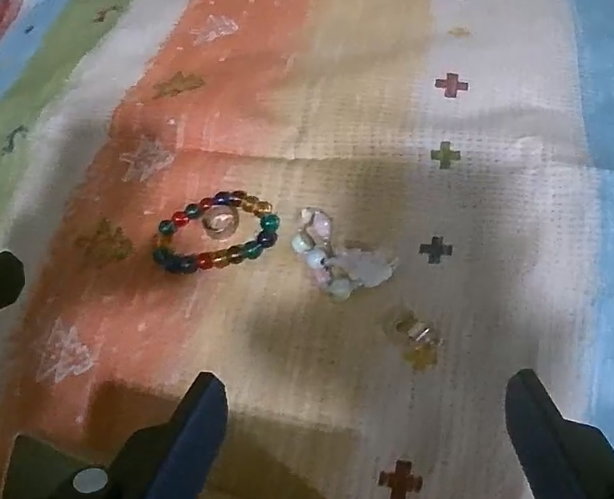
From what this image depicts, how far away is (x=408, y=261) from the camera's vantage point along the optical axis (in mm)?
238

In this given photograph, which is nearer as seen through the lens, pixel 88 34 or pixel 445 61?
pixel 445 61

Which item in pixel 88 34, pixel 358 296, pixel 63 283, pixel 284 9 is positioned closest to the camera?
pixel 358 296

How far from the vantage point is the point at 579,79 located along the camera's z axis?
265mm

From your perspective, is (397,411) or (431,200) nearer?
(397,411)

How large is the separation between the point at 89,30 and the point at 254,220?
0.962 ft

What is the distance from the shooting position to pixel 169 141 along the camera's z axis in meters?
0.308

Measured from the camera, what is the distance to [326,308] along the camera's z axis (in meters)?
0.236

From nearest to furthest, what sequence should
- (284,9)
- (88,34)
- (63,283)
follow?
(63,283) → (284,9) → (88,34)

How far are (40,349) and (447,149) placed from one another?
25.5cm

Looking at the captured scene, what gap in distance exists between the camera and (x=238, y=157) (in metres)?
0.291

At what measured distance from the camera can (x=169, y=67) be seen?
1.130 ft

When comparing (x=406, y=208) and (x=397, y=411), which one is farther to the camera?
(x=406, y=208)

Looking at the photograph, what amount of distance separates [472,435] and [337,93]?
8.33 inches

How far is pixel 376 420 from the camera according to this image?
0.206 m

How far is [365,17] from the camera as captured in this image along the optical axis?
329 mm

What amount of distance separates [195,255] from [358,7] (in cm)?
21.8

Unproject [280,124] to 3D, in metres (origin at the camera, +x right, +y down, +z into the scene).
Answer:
(-0.017, -0.076, 0.295)

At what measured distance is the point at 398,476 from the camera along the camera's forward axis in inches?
7.55

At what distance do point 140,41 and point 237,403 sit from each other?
0.305 meters

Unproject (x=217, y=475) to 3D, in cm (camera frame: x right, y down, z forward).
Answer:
(-4.4, 10.3, 20.8)

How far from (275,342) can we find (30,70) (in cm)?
37.5

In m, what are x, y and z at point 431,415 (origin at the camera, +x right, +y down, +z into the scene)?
(0.053, 0.072, 0.200)
